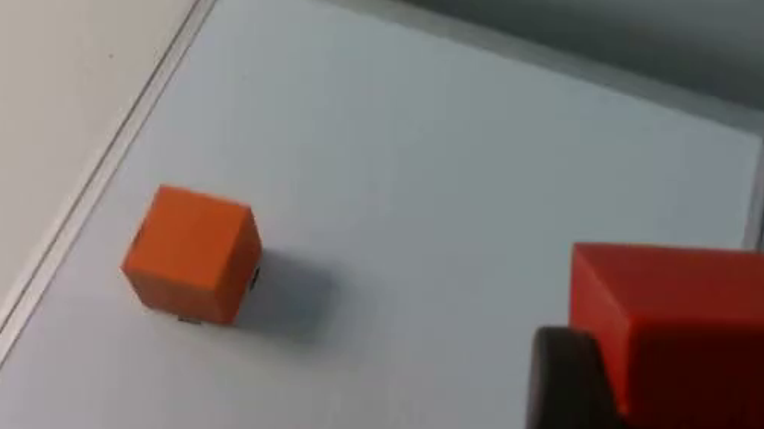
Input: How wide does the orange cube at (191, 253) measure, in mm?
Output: 71 millimeters or so.
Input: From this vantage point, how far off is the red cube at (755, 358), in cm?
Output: About 9.6 centimeters from the camera.
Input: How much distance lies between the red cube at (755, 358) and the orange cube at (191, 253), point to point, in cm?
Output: Straight line: 40.8 centimeters.
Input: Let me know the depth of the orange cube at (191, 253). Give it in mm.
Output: Estimated at 472 millimeters.
